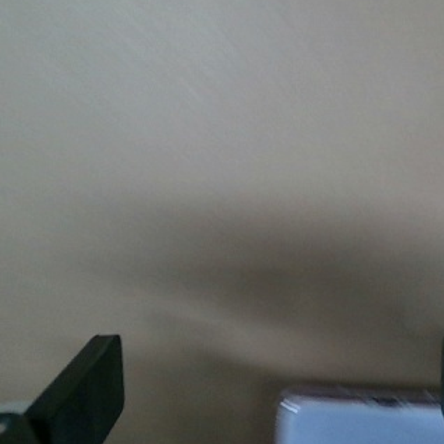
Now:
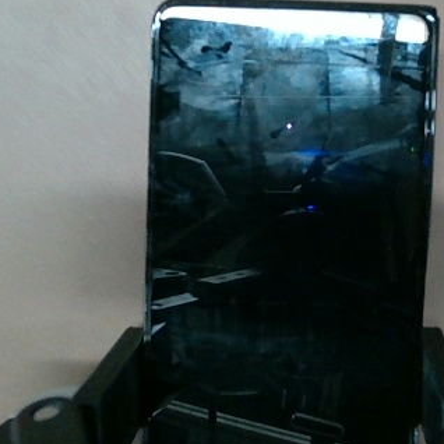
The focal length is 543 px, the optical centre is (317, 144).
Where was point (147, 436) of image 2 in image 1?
moved
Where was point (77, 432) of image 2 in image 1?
on the gripper
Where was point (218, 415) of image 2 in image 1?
out of view
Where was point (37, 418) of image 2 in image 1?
on the gripper
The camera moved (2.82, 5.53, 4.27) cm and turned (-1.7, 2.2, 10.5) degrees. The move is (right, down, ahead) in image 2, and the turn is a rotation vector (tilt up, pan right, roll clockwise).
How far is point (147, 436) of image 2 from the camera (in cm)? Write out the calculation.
Match in image 1: it moved, so can't triangulate
Estimated depth: about 13.2 cm
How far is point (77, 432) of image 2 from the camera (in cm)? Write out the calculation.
Match in image 1: it moves with the camera, so can't triangulate
Estimated depth: about 10.2 cm
